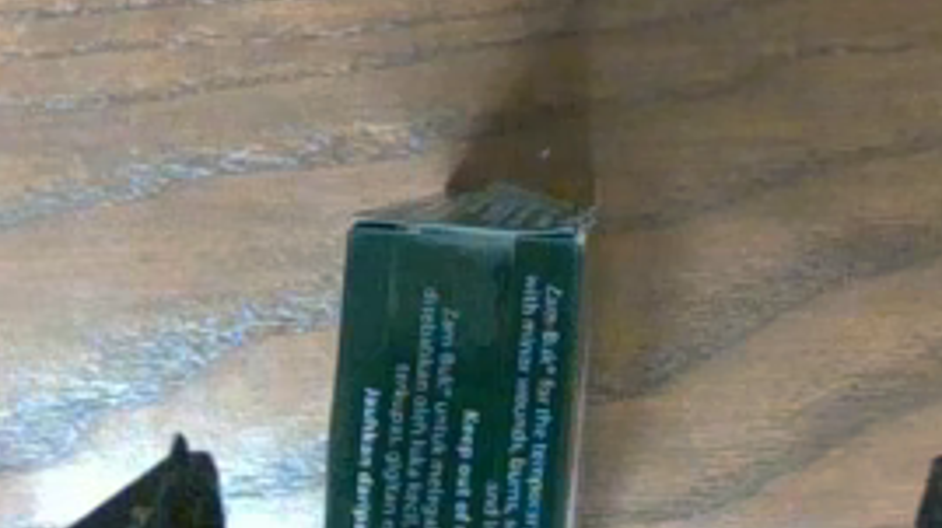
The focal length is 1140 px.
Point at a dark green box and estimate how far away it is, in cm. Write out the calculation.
Position in the image: (456, 410)
Edge pixels: (331, 469), (572, 487)
Apparent size = √((572 − 331)² + (487 − 469)²) = 242 px
Real size ≈ 2.4 cm
Depth = focal length × real size ÷ apparent size = 1140 × 2.4 ÷ 242 = 11.3 cm
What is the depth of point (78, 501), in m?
0.174
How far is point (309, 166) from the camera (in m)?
0.176
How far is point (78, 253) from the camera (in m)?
0.175
